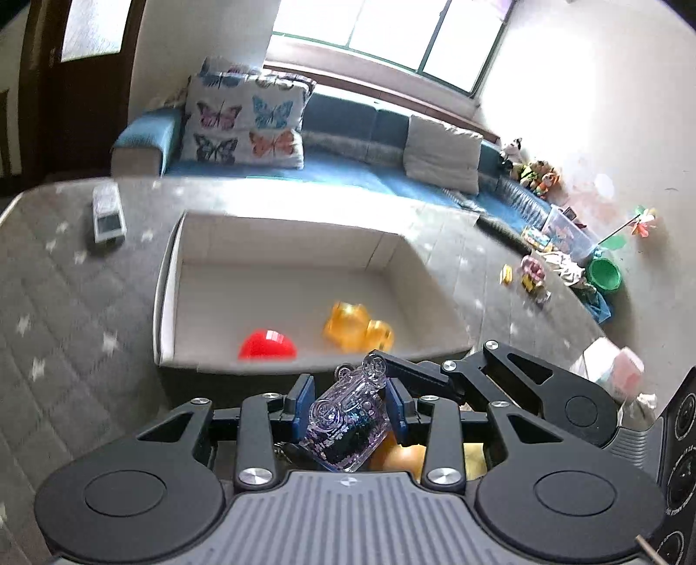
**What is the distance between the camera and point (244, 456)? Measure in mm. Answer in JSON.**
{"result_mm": 69}

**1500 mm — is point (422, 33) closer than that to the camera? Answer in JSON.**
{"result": false}

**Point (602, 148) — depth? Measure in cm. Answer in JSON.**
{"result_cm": 153.9}

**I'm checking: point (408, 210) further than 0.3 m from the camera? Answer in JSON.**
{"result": true}

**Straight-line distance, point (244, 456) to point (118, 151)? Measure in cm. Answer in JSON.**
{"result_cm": 126.5}

